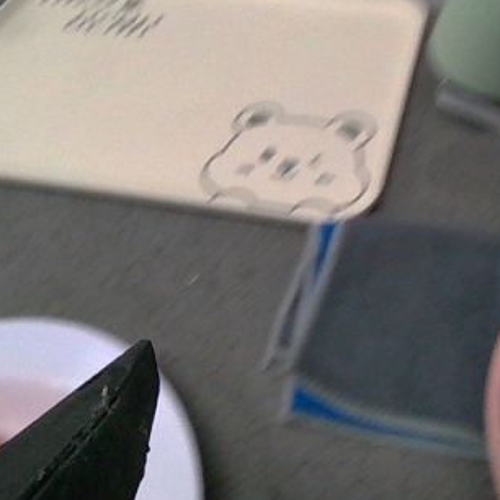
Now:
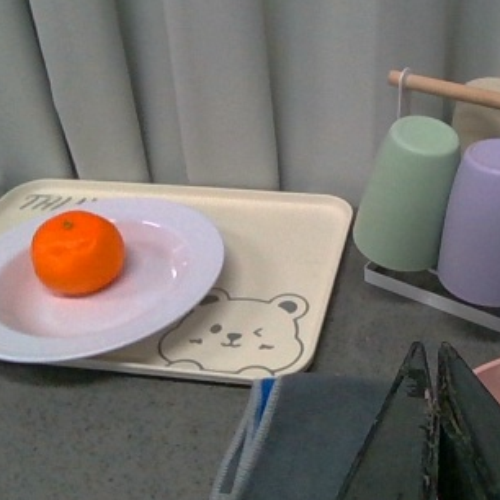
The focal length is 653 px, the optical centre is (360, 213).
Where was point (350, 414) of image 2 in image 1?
[422, 267]
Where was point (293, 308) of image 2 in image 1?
[355, 133]
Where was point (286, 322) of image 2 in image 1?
[348, 151]
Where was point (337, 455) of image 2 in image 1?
[407, 315]
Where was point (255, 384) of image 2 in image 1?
[312, 228]
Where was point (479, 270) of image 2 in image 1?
out of view
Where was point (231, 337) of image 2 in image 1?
[282, 168]
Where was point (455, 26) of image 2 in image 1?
out of view
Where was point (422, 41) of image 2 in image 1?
out of view
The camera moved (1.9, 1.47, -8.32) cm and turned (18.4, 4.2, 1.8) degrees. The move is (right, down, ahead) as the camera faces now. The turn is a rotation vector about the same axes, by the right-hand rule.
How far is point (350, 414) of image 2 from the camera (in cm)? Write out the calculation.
Same point in image 1: (422, 267)
Lens distortion: small
Corrected for the turn = (422, 267) rotated by (-18.4, -4.2, -1.8) degrees = (382, 490)
Disparity in y = 490 − 414 = 76 px
Pixels from centre = 490 − 213 = 277 px
Depth = (focal length × move down − pixels from centre × move ahead) / disparity = (653 × 1.47 − 277 × (-8.32)) / 76 = (959.91 − (-2304.64)) / 76 = 3264.55 / 76 = 43.0 cm
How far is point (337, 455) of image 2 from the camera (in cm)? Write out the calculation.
Same point in image 1: (407, 315)
Lens distortion: small
Corrected for the turn = (407, 315) rotated by (-18.4, -4.2, -1.8) degrees = (368, 548)
Disparity in y = 548 − 455 = 93 px
Pixels from centre = 548 − 213 = 335 px
Depth = (focal length × move down − pixels from centre × move ahead) / disparity = (653 × 1.47 − 335 × (-8.32)) / 93 = (959.91 − (-2787.2)) / 93 = 3747.11 / 93 = 40.3 cm
